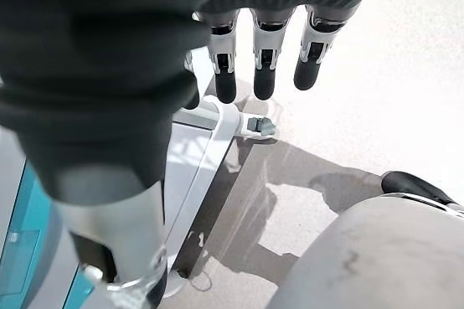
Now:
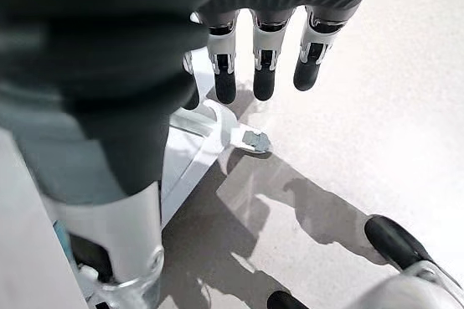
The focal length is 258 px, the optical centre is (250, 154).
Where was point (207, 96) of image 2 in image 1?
[207, 92]
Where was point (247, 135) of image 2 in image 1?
[251, 122]
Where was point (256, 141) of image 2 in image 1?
[261, 127]
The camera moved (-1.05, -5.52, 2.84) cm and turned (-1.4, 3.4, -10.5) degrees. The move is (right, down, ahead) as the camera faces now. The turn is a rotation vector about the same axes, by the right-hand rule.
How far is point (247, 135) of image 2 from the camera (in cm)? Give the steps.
Match in image 1: (251, 122)
Lens distortion: small
Corrected for the turn = (251, 122) rotated by (1.4, -3.4, 10.5) degrees = (242, 115)
Disparity in y = 115 - 135 = -20 px
Pixels from centre = 115 - 154 = -39 px
Depth = (focal length * move down - pixels from centre * move ahead) / disparity = (258 * (-5.52) - (-39) * 2.84) / (-20) = (-1424.16 - (-110.76)) / (-20) = -1313.4 / (-20) = 65.7 cm
